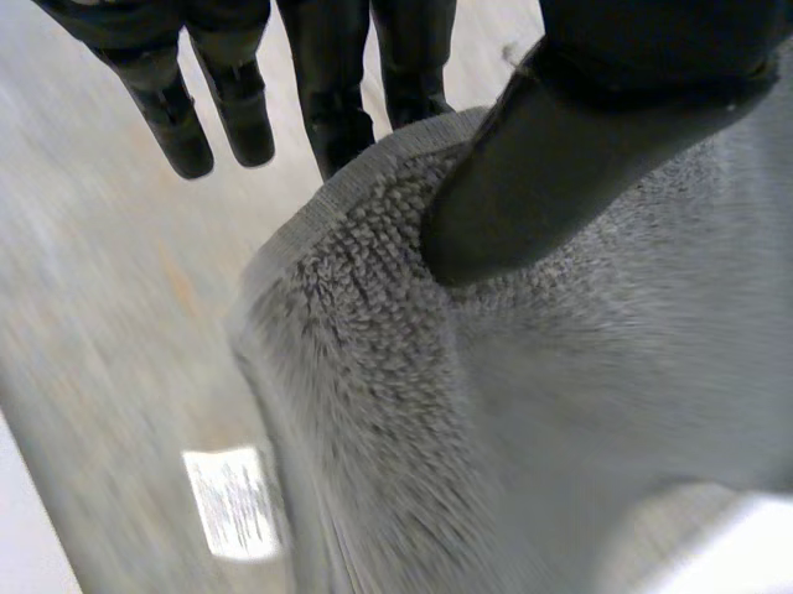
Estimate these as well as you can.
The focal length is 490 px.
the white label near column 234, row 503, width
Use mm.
roughly 78 mm
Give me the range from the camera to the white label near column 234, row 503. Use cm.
roughly 53.1 cm
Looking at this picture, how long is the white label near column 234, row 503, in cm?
roughly 12.2 cm
